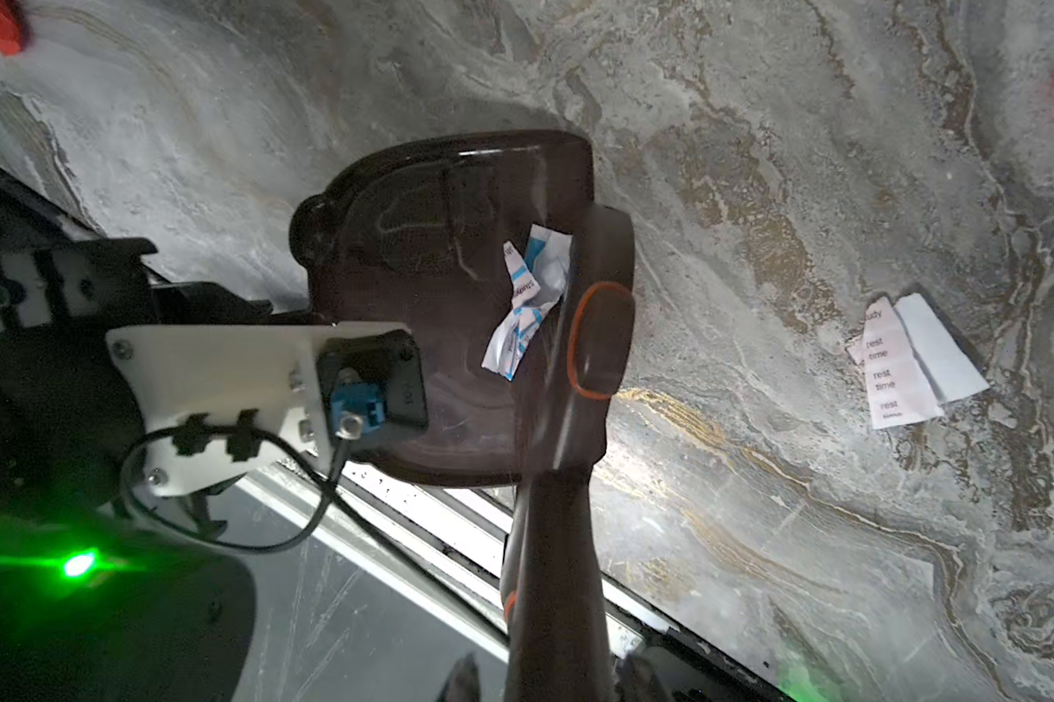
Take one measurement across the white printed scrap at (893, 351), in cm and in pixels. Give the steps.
Real span ≈ 5.9 cm
Opposite edges: (883, 297), (907, 423)
Span in pixels = √((907 - 883)² + (423 - 297)²) = 128 px
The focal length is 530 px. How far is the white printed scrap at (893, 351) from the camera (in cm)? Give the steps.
Depth = focal length × real span / span in pixels = 530 × 5.9 / 128 = 24.4 cm
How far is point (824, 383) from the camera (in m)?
0.277
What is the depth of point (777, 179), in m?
0.256
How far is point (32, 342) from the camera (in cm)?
15.6
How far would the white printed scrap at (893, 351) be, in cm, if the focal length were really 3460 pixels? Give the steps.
Depth = focal length × real span / span in pixels = 3460 × 5.9 / 128 = 159.5 cm
